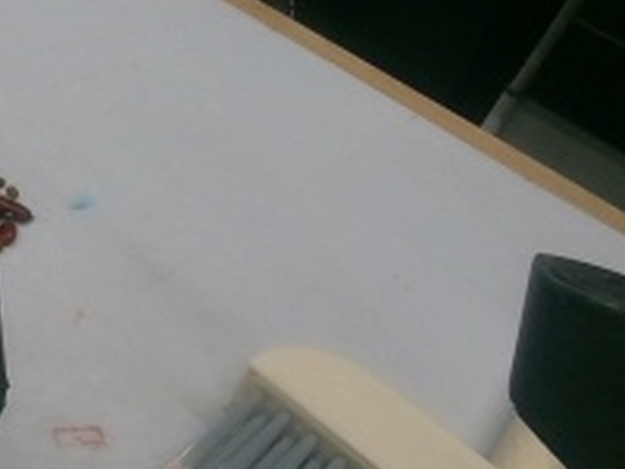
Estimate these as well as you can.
[INFO] the point at (342, 60) depth (from camera) (centimetres): 55.5
[INFO] measured depth of the point at (220, 48) (centimetres): 42.8
[INFO] the point at (342, 60) / the point at (42, 35) distance (centimetres): 26.5
[INFO] the point at (410, 45) observed depth (centimetres): 188.1
[INFO] far object the point at (42, 35) vs the point at (210, 57): point at (210, 57)
